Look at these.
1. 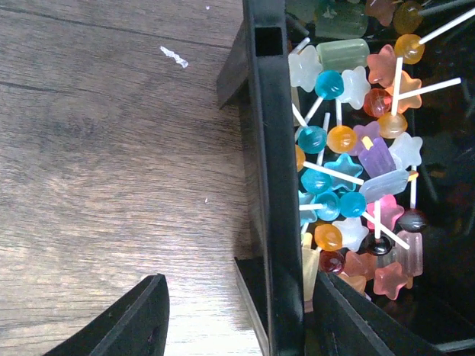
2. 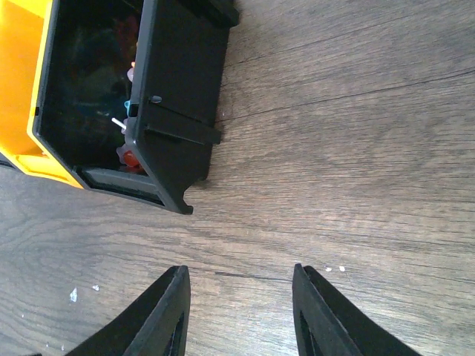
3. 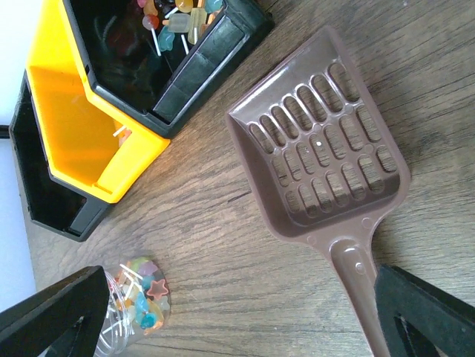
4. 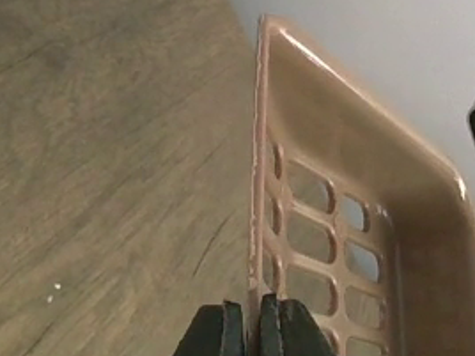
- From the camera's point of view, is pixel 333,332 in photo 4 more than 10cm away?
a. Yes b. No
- a.
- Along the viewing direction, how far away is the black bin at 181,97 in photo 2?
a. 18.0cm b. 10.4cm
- a.
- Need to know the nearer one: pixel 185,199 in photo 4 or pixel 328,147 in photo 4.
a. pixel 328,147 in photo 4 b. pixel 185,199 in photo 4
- a.
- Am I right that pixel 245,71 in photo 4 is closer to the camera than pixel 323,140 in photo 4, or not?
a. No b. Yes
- a.
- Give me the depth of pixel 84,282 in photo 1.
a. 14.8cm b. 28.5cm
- a.
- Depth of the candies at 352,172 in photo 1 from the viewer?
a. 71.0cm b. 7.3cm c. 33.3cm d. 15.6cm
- d.
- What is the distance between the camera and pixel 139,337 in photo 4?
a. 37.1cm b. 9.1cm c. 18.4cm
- a.
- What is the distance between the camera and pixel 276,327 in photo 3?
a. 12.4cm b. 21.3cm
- b.
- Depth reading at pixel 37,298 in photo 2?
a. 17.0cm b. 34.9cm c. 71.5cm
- b.
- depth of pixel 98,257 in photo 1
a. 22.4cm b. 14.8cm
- b.
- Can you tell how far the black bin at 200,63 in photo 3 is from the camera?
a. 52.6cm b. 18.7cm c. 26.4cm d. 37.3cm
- b.
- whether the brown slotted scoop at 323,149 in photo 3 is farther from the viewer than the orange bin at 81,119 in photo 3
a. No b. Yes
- a.
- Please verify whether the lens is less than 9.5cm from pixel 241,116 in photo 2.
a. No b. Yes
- a.
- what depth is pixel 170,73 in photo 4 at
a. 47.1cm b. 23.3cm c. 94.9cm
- a.
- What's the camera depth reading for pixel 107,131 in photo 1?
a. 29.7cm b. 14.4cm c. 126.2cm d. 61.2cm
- b.
